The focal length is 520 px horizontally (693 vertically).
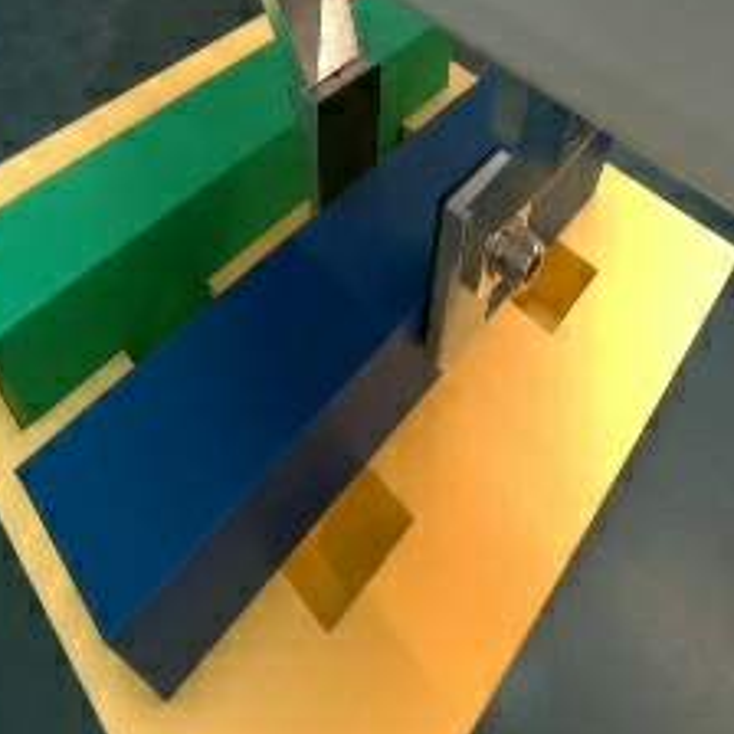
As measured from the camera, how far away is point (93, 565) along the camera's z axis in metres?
0.09

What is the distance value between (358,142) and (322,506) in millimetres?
76

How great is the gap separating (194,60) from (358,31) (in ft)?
0.28

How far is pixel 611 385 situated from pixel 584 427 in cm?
1.6

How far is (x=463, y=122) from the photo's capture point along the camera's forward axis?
0.533 ft

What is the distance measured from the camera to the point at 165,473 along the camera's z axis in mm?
101

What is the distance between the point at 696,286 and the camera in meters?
0.18

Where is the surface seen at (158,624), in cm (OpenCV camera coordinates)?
(-4.0, 3.7, 9.6)

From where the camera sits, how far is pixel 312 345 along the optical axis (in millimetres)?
118

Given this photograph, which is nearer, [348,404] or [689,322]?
[348,404]

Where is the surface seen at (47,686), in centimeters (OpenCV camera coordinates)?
(-10.4, 7.8, 16.3)

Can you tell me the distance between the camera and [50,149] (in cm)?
20.8

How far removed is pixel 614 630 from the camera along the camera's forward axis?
17.9 centimetres

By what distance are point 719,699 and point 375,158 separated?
0.573 feet

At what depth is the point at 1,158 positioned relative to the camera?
27.0 centimetres

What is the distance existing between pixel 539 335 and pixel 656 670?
0.313ft

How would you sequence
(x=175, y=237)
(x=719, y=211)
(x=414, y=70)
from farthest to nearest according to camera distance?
(x=719, y=211) → (x=414, y=70) → (x=175, y=237)

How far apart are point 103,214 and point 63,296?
0.078 feet

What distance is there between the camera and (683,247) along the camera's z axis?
0.19 m

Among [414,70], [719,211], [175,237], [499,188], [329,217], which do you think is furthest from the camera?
[719,211]

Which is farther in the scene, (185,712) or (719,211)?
(719,211)

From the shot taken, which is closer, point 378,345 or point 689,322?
point 378,345

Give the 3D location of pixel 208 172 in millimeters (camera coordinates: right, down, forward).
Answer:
(-50, -46, 162)
